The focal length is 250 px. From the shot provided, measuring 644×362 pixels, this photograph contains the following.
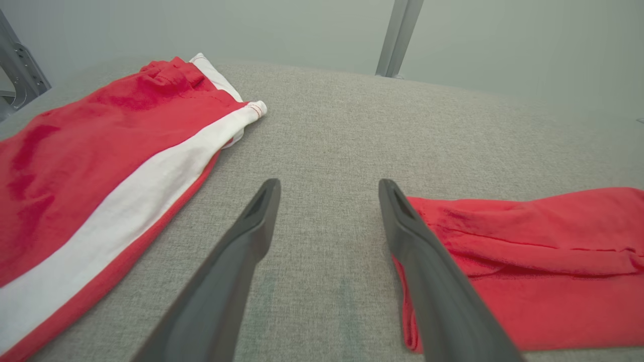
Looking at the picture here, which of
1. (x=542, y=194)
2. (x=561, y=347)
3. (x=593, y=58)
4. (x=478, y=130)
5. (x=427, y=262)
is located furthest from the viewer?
(x=593, y=58)

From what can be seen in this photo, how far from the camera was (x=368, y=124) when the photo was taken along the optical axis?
0.272m

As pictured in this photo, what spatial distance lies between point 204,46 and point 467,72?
0.746 metres

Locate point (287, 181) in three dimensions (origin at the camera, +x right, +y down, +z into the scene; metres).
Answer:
(-0.029, 0.007, 0.204)

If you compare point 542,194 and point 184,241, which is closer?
point 184,241

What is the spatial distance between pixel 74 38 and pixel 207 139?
0.783 metres

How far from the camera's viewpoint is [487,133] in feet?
0.960

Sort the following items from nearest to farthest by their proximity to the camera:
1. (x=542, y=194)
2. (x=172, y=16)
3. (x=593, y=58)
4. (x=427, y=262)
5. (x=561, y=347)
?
(x=427, y=262) → (x=561, y=347) → (x=542, y=194) → (x=172, y=16) → (x=593, y=58)

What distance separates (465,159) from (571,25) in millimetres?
737

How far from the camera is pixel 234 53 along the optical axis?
660mm

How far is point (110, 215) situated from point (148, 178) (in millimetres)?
30

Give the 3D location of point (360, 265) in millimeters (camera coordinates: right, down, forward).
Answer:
(26, 62, 165)

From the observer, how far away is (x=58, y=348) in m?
0.117

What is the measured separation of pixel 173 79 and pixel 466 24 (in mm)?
705

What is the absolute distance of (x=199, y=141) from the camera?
190 millimetres

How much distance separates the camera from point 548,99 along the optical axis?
2.534 ft

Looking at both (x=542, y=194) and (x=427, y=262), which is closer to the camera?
(x=427, y=262)

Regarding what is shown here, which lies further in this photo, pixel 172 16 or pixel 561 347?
pixel 172 16

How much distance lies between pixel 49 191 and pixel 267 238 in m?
0.167

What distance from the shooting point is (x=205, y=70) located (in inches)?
12.06

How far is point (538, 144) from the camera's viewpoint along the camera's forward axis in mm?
292

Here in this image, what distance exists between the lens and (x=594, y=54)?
2.195 ft

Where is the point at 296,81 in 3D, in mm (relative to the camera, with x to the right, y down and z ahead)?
(-36, -124, 335)
